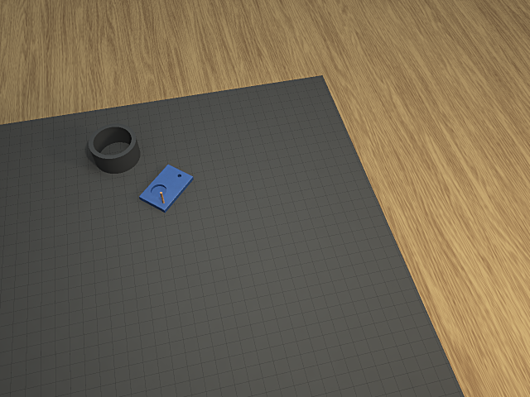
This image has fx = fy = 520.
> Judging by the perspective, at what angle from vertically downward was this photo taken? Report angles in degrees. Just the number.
35
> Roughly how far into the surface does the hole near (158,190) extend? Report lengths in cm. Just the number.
0.6
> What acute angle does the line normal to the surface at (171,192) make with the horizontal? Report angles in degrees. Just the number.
89
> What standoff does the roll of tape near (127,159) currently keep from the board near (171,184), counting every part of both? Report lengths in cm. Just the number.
6.2
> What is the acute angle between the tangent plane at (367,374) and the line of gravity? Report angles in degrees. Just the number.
90
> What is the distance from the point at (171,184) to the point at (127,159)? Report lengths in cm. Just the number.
10.3
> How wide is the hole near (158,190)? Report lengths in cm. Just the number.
3.1
